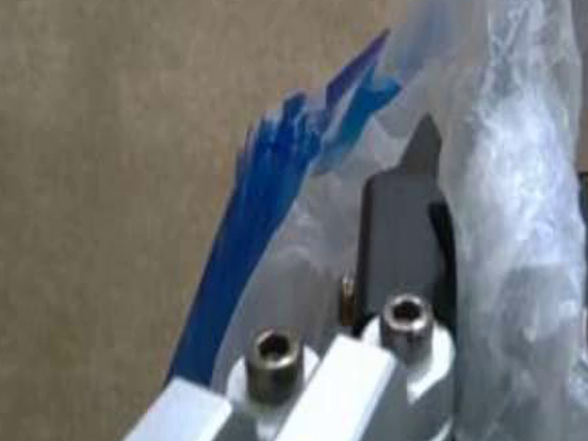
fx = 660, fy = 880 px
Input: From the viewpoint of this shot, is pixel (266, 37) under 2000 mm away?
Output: Yes.
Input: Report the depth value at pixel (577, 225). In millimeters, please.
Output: Roughly 93 mm.
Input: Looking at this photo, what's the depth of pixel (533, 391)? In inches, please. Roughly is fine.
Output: Roughly 3 in.
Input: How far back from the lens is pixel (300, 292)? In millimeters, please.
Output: Roughly 127 mm.
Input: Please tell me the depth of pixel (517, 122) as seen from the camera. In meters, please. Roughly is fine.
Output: Roughly 0.10 m.
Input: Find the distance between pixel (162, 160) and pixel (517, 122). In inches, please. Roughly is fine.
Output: Roughly 22 in.
